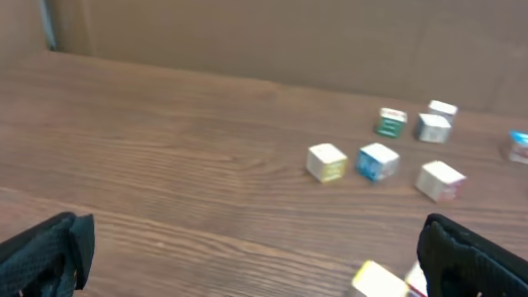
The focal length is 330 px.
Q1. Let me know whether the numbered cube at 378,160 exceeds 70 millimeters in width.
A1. No.

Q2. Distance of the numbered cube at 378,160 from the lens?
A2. It's roughly 374 millimeters from the lens.

